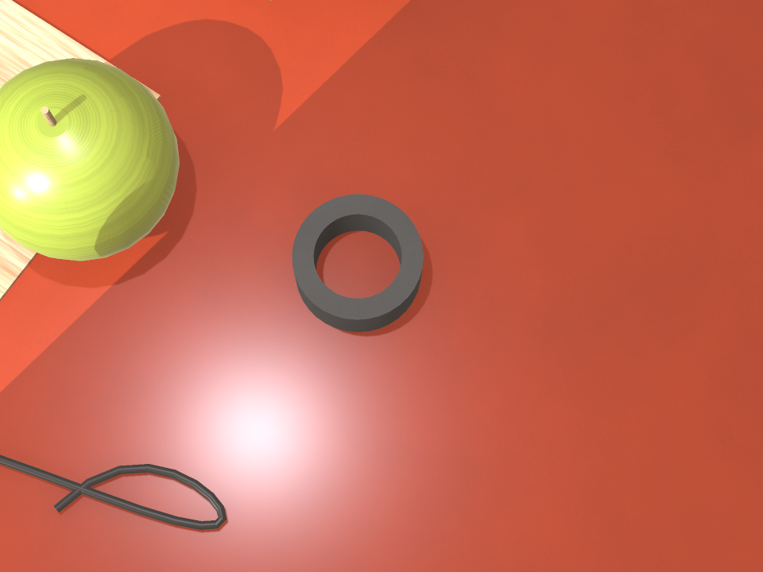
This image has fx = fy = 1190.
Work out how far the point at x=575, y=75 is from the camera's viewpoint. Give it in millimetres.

That's 471 mm.

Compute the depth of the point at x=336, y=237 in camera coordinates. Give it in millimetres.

Its depth is about 452 mm.

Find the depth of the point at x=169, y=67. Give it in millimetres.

The point at x=169, y=67 sits about 471 mm away.

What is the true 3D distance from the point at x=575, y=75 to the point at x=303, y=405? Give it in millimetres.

About 169 mm, straight-line.

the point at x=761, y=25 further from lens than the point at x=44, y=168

Yes.

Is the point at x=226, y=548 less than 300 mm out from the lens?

No.

